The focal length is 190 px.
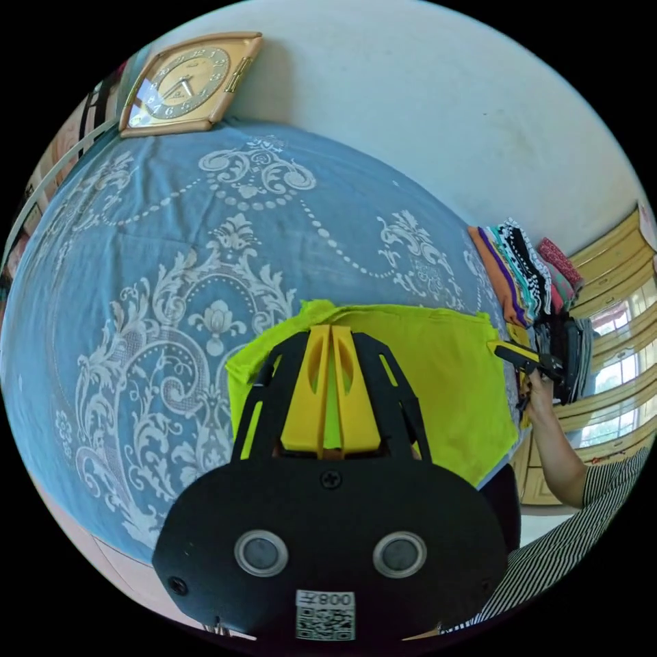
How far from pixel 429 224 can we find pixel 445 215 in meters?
0.306

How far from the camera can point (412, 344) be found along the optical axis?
37.7cm

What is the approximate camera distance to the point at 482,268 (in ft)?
2.529

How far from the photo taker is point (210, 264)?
0.270 meters

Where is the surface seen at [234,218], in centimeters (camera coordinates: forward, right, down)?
(30.9, -18.9, -22.7)

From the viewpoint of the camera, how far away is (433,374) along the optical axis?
0.381 metres

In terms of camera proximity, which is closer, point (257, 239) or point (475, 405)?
point (257, 239)

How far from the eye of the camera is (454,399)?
15.25 inches

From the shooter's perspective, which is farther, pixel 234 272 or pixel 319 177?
pixel 319 177

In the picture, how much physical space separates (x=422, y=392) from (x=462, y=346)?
0.729 ft

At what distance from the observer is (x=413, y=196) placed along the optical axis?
0.659 metres

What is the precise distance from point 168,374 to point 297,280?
0.253 meters

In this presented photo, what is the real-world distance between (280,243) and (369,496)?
0.380m

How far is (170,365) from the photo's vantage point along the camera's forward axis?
0.680 feet

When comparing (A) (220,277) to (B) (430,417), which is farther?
(B) (430,417)

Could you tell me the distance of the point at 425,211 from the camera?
65.9 cm

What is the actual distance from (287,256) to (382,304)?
8.30 inches

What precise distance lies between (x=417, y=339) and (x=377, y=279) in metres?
0.156

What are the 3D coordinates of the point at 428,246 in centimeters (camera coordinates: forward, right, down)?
(56.3, 33.1, -30.0)

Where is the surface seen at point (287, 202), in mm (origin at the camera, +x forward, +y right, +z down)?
(372, -98, -299)

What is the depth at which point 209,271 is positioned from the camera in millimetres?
266

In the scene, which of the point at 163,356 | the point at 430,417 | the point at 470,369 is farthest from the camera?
the point at 470,369

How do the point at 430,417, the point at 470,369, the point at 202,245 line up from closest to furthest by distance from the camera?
the point at 202,245
the point at 430,417
the point at 470,369
